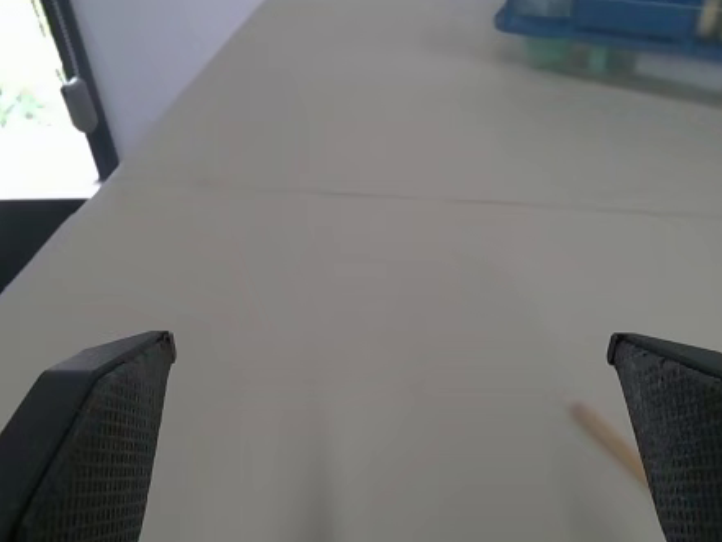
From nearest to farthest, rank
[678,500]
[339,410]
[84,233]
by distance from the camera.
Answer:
[678,500] → [339,410] → [84,233]

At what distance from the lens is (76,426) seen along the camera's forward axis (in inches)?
2.59

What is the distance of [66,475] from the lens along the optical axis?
63 mm

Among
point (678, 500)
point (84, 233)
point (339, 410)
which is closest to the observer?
point (678, 500)

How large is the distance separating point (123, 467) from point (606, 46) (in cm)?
45.0

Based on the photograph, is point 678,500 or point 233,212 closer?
point 678,500

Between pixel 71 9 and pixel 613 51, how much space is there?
834 millimetres

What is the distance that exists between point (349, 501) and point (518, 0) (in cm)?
40.4

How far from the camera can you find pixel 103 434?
72 mm

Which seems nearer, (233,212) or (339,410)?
(339,410)

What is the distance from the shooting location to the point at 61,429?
0.065 metres

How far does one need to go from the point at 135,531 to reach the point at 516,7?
47.2cm

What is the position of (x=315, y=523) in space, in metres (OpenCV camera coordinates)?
(-0.013, 0.071, 0.176)

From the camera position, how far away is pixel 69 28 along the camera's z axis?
98.1 centimetres

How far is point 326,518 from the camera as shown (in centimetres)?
17.8

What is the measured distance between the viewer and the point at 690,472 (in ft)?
0.267

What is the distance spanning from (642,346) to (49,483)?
0.080 m

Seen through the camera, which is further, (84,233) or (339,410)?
(84,233)

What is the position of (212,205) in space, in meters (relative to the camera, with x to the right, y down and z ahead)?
(-0.076, -0.033, 0.331)

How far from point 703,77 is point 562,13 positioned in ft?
0.328

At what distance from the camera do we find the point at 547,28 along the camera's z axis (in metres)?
0.460

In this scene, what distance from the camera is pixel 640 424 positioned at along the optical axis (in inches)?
3.77

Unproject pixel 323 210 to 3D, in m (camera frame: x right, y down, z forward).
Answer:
(-0.019, -0.030, 0.326)
